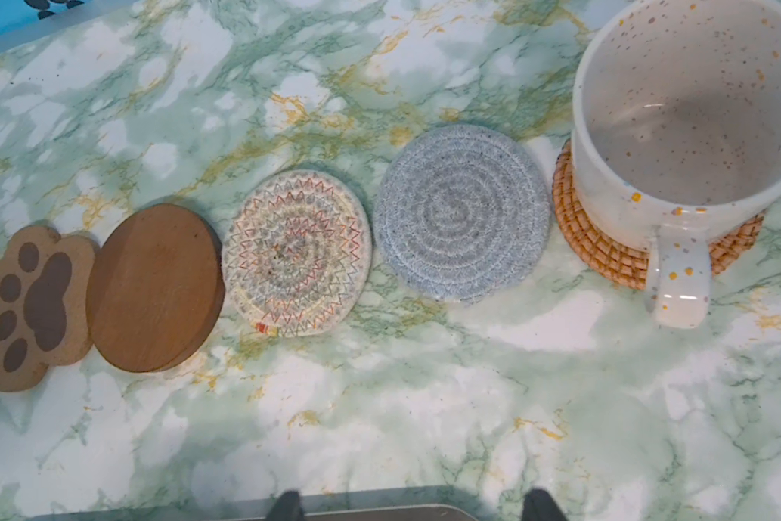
Input: With the gripper at the image centre, which of its sides is more likely to bump the rattan coaster at pixel (615,261), left or right?
Output: Right.
Input: If the speckled mug at pixel (705,84) should be pushed toward the grey-blue crocheted round at pixel (463,200), do the fingers go on its right or left side in the camera image?
Output: Right.
Input: Would cropping away the right half of this picture keep the speckled mug at pixel (705,84) in view?
Output: No.
